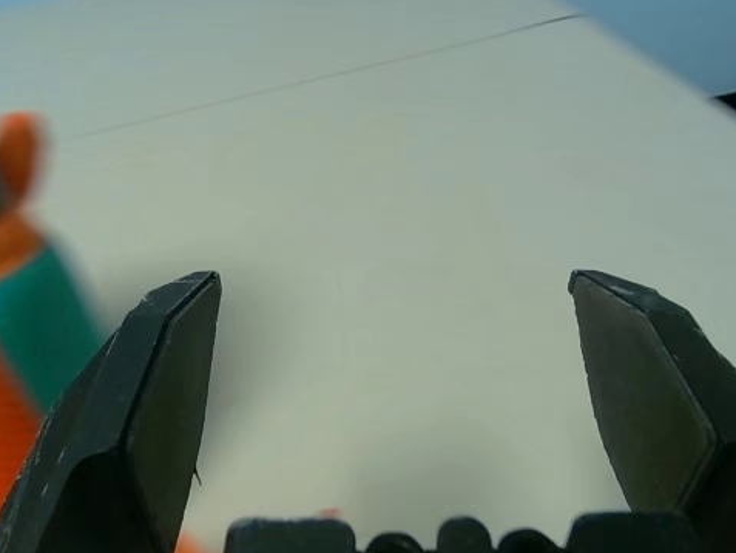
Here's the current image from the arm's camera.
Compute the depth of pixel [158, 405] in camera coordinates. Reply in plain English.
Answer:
Pixel [158, 405] has a depth from the camera of 0.088 metres.
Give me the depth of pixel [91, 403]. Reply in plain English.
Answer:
The distance between the camera and pixel [91, 403] comes out to 0.082 metres.
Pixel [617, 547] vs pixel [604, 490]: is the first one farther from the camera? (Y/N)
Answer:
N
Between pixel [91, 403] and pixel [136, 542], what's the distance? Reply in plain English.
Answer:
Pixel [136, 542] lies at a distance from pixel [91, 403] of about 0.021 metres.
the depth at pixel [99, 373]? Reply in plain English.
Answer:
The range from the camera to pixel [99, 373] is 0.087 metres.
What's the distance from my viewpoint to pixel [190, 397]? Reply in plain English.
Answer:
Relative to the camera, pixel [190, 397] sits at a depth of 0.104 metres.
